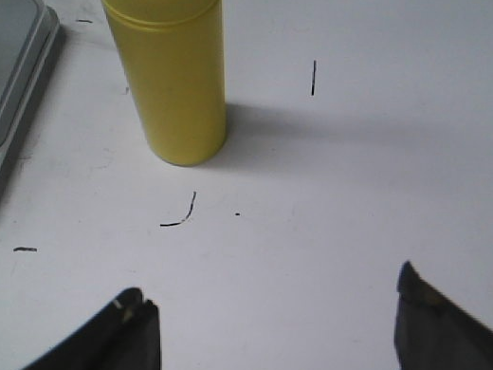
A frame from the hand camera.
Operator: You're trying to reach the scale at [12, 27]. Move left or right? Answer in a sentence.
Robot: I'd say left.
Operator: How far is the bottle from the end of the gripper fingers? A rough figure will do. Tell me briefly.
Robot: Something like 17 centimetres.
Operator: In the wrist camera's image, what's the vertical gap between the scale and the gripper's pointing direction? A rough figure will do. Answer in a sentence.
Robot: It's 6 centimetres up.
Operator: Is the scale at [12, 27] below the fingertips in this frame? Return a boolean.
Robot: False.
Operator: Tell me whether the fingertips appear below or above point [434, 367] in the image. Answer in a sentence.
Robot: The fingertips appear above point [434, 367] in the image.
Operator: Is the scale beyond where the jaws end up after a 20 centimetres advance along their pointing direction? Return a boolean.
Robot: True
